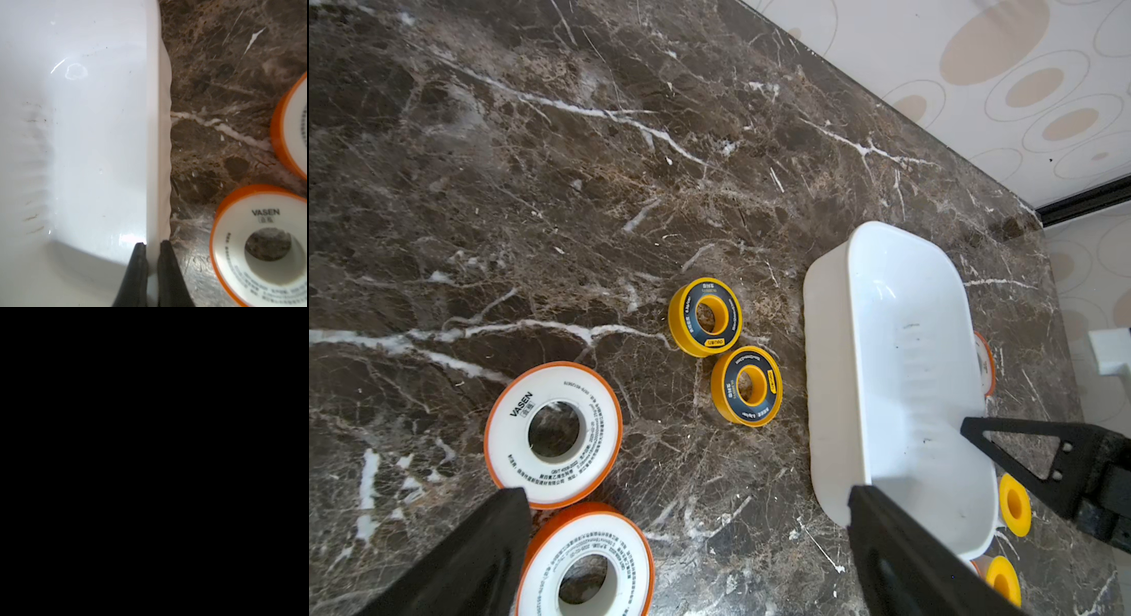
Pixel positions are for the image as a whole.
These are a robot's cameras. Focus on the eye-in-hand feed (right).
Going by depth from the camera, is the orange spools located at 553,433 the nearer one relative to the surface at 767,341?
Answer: Yes
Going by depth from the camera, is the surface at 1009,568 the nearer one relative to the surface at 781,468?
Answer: No
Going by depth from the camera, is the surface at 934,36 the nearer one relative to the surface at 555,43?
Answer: No
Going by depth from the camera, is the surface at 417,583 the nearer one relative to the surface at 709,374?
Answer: Yes
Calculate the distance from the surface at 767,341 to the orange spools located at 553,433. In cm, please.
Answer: 18.1
